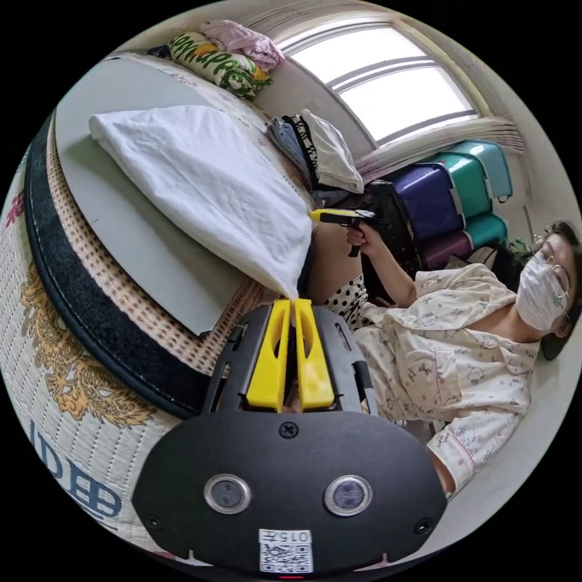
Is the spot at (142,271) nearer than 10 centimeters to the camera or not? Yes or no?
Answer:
no
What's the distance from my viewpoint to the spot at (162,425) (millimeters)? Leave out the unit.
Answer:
154
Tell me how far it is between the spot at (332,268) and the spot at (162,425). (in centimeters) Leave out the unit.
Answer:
90.9
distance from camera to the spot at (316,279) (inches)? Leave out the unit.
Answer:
36.8
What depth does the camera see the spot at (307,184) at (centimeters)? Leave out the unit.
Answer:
109.0
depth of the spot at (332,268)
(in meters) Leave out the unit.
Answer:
0.900
